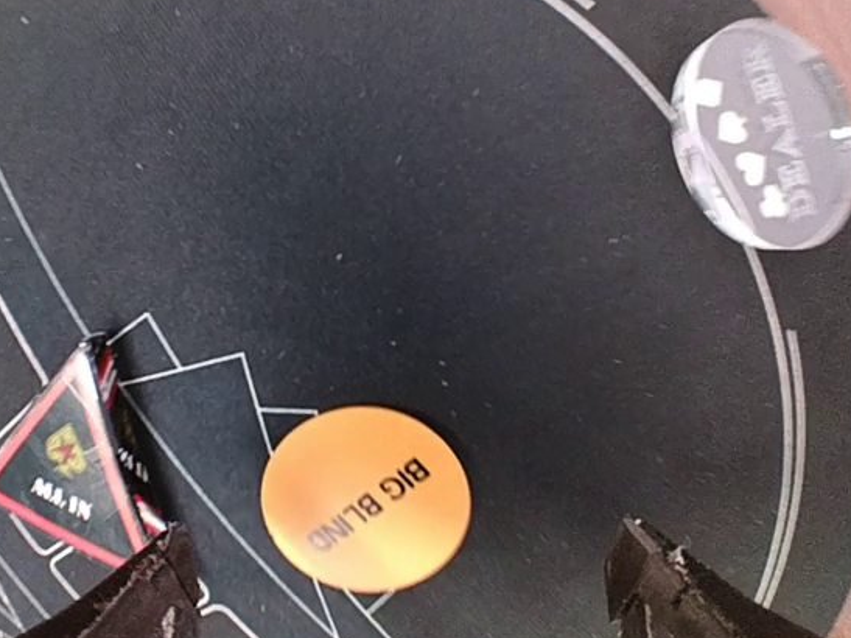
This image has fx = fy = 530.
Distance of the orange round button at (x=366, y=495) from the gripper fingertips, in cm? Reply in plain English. Measured at the fingertips, my distance to the orange round button at (x=366, y=495) is 2.4 cm.
